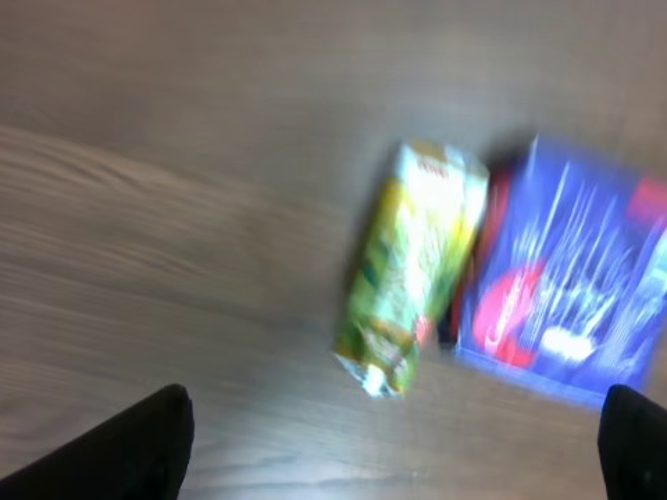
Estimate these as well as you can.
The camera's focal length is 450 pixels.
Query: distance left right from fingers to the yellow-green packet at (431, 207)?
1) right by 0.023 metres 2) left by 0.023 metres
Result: 1
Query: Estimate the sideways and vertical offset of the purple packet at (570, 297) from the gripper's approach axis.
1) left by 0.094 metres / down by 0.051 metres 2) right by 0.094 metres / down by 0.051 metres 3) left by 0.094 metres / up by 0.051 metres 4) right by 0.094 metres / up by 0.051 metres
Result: 2
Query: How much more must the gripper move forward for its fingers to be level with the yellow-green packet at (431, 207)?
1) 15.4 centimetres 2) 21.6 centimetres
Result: 1
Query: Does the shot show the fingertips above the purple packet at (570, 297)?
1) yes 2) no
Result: 2
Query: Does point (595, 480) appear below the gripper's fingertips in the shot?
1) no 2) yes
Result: 2
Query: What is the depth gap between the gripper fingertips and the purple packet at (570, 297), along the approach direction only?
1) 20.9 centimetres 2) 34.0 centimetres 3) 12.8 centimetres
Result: 3
